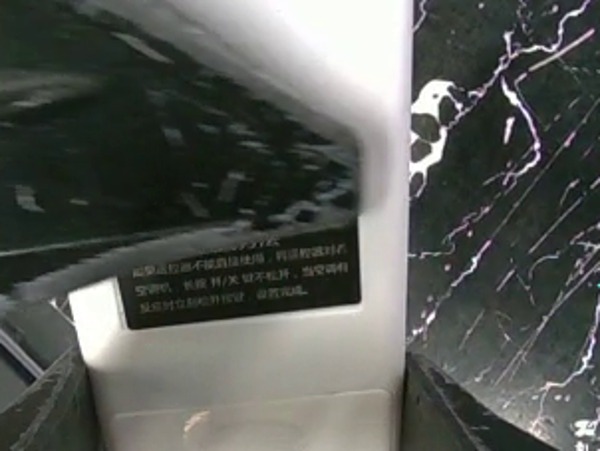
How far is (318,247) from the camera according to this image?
0.11 meters

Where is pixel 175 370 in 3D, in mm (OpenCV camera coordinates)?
(-20, 23, 123)

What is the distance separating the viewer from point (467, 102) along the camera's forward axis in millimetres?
338

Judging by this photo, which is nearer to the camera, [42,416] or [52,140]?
[52,140]

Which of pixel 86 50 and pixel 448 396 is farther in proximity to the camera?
pixel 448 396

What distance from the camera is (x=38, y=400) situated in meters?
0.11

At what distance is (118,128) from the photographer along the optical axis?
0.09m

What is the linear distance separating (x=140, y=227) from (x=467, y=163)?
260mm

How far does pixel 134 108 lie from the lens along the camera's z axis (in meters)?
0.09

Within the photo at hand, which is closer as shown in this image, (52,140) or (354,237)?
(52,140)

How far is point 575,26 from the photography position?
0.33 metres

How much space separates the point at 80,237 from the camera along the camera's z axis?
9.3 cm

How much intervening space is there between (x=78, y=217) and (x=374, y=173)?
0.04 metres

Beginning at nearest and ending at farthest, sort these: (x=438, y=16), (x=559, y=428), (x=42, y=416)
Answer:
(x=42, y=416)
(x=559, y=428)
(x=438, y=16)

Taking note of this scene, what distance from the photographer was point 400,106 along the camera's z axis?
10.7cm

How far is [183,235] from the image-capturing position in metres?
0.10

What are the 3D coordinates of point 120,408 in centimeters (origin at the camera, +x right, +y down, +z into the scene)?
(-3.0, 3.0, 12.7)

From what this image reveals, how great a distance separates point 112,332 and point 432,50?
0.850 ft

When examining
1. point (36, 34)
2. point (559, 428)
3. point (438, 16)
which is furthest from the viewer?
point (438, 16)

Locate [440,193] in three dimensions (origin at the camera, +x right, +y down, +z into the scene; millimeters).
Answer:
(60, -13, 339)

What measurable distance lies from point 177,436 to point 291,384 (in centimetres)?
2.2

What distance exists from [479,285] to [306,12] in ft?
0.81
